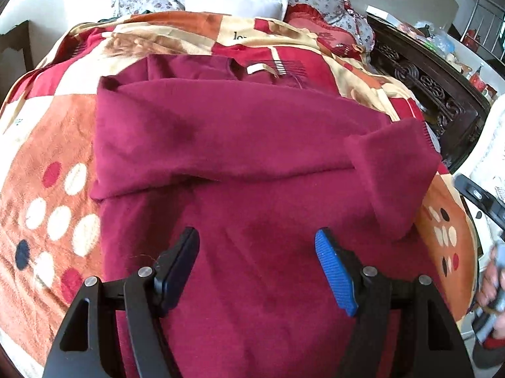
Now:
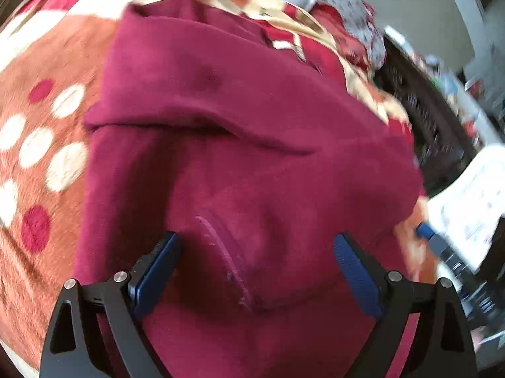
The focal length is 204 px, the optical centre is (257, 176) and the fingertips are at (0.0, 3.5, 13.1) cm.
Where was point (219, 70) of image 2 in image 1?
[190, 121]
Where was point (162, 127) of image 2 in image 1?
[150, 189]
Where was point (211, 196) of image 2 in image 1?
[205, 238]
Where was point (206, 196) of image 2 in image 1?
[203, 240]
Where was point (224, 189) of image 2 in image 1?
[215, 231]
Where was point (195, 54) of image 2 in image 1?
[166, 113]
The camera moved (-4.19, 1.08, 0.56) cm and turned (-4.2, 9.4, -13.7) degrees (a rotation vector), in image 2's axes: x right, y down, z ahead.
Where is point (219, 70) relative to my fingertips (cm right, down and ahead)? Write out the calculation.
In image 1: (190, 121)
Lens distortion: large, but it has little effect on this depth
Without the rotation = (190, 121) rotated by (4.2, -9.4, 13.7) degrees = (167, 80)
Disparity in x = 167 - 219 = -52 px
Pixels from centre = 167 - 257 = -90 px
Depth = (focal length * move right - pixels from centre * move ahead) / disparity = (204 * (-4.19) - (-90) * 0.56) / (-52) = (-854.76 - (-50.4)) / (-52) = -804.36 / (-52) = 15.5 cm
Right of the camera: about -3.3 cm
Down from the camera: about -9.0 cm
Offset = (right, down, depth) - fingertips = (-3.3, -9.0, 15.5) - (0.0, 3.5, 13.1) = (-3.3, -12.5, 2.4) cm
Between the fingers? no
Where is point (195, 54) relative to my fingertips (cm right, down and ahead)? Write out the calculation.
In image 1: (166, 113)
Lens distortion: large, but it has little effect on this depth
Without the rotation = (166, 113) rotated by (4.2, -9.4, 13.7) degrees = (141, 63)
Disparity in x = 141 - 195 = -54 px
Pixels from centre = 141 - 257 = -116 px
Depth = (focal length * move right - pixels from centre * move ahead) / disparity = (204 * (-4.19) - (-116) * 0.56) / (-54) = (-854.76 - (-64.96)) / (-54) = -789.8 / (-54) = 14.6 cm
Right of the camera: about -5.3 cm
Down from the camera: about -10.4 cm
Offset = (right, down, depth) - fingertips = (-5.3, -10.4, 14.6) - (0.0, 3.5, 13.1) = (-5.3, -13.9, 1.5) cm
Between the fingers? no
